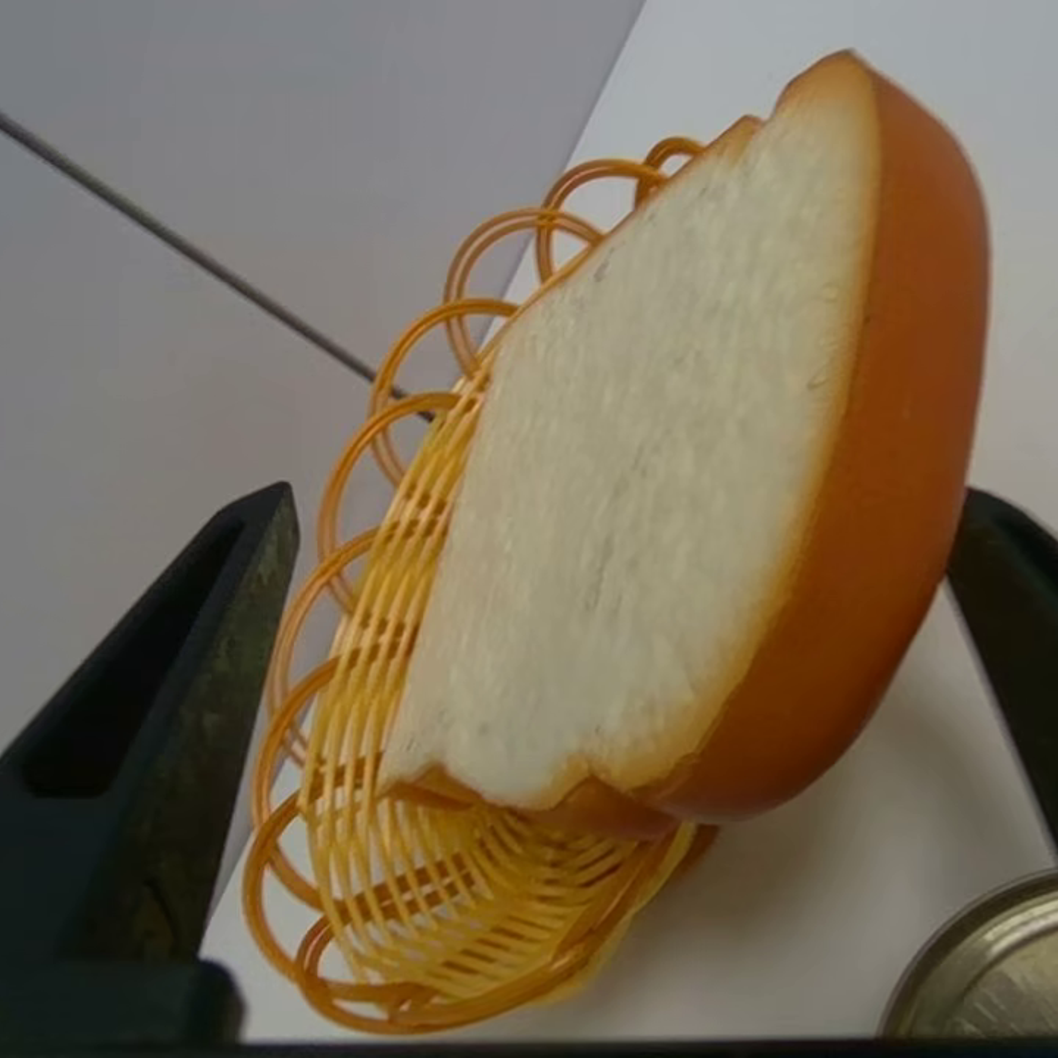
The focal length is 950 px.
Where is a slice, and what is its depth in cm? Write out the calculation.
Location: (707, 516)
Opposite edges: (615, 831), (831, 56)
Size in pixels = √((831 - 615)² + (831 - 56)²) = 805 px
True size ≈ 10.6 cm
Depth = focal length · true size / size in pixels = 950 · 10.6 / 805 = 12.5 cm
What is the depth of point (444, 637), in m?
0.188
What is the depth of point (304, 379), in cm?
27.9
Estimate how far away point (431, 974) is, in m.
0.169
